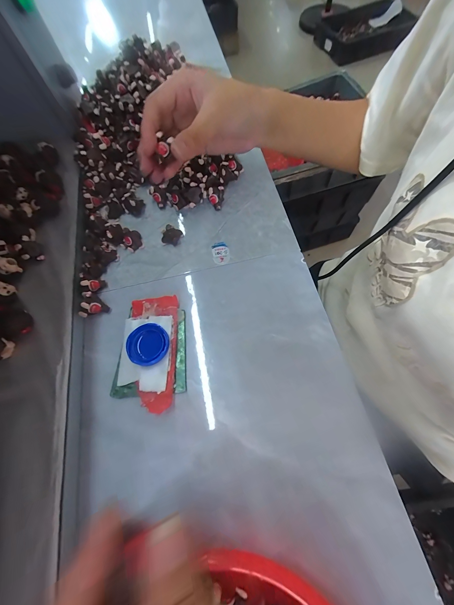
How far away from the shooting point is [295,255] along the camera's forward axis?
25.4 cm

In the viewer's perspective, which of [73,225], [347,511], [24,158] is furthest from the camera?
[24,158]

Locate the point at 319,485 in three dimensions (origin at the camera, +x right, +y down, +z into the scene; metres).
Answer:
(0.069, 0.135, 0.177)

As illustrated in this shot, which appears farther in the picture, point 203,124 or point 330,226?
point 330,226

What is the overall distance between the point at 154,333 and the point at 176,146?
165 millimetres

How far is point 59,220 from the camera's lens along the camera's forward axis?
27.6 cm

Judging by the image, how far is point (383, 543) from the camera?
0.540 ft

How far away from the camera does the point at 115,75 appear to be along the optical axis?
0.290 meters

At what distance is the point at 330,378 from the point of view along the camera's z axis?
8.10 inches

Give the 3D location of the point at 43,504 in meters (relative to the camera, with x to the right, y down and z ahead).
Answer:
(-0.130, 0.142, 0.168)

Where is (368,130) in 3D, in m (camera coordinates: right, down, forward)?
(0.158, -0.192, 0.266)

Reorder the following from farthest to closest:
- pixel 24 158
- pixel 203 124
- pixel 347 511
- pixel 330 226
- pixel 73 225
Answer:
pixel 330 226
pixel 24 158
pixel 73 225
pixel 203 124
pixel 347 511

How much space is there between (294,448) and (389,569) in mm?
89

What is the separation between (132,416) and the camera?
206mm

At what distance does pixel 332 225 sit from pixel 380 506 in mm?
1070

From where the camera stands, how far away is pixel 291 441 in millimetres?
190

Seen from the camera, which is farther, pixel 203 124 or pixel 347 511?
pixel 203 124

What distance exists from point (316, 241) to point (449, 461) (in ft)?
3.229

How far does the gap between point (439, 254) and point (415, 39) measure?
0.181m

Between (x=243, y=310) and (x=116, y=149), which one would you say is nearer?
(x=243, y=310)

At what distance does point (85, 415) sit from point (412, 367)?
31.9 centimetres

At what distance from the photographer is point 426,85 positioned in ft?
0.667

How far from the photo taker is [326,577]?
0.516 feet
